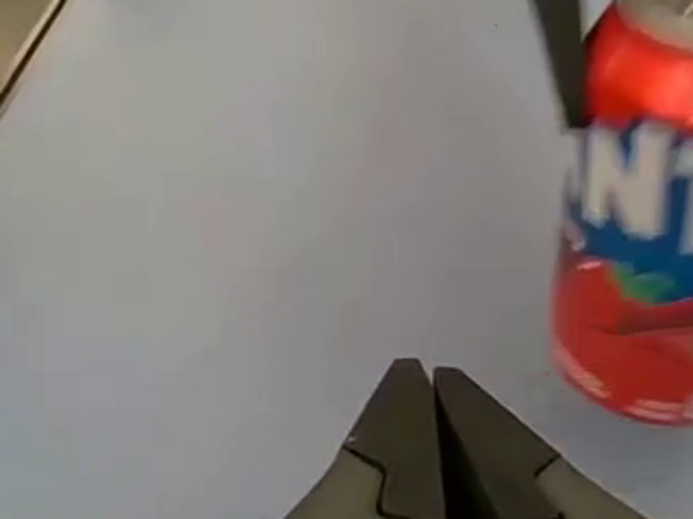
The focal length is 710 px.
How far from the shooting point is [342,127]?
15.25 inches

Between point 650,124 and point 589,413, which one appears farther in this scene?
point 589,413

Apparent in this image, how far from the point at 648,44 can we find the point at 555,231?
0.547 ft

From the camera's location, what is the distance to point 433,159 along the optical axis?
36.0 centimetres

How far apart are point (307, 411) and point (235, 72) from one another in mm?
248

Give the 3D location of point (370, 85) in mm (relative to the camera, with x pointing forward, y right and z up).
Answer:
(411, 14, 100)

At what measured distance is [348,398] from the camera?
0.269 meters

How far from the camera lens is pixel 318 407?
0.268 m

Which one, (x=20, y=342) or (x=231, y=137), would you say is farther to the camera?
(x=231, y=137)

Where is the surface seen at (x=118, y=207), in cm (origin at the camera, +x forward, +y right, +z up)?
(36.2, -11.5, 2.6)

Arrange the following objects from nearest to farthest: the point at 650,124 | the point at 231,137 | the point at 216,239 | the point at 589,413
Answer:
the point at 650,124 < the point at 589,413 < the point at 216,239 < the point at 231,137

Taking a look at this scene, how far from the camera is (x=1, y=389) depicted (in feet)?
0.955

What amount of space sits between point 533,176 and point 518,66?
9.7cm

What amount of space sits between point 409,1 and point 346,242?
22.4cm

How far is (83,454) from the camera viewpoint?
265 mm

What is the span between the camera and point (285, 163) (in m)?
0.371

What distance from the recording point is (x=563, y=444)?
0.808 feet

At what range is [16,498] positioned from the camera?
0.257 m

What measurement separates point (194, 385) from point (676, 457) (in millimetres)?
180

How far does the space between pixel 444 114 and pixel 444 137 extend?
0.020 metres

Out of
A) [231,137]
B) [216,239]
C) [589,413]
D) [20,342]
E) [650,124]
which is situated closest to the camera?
[650,124]

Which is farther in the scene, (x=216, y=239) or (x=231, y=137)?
(x=231, y=137)

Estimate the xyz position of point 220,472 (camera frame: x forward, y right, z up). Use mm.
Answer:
(254, -45, -77)
